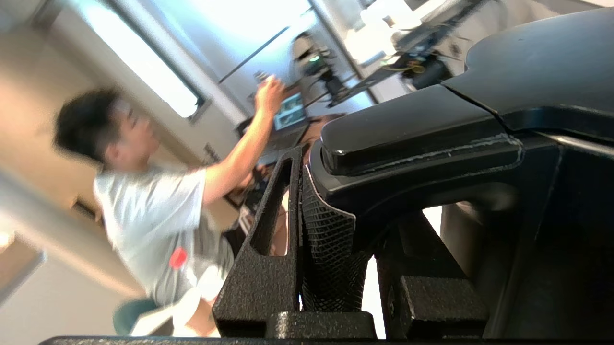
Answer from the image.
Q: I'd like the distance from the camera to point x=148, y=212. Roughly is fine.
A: Approximately 93cm.
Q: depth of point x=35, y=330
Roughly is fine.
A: Approximately 159cm.
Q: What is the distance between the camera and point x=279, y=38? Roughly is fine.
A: Approximately 147cm.
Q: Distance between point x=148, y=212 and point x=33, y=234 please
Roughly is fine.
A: Approximately 141cm.
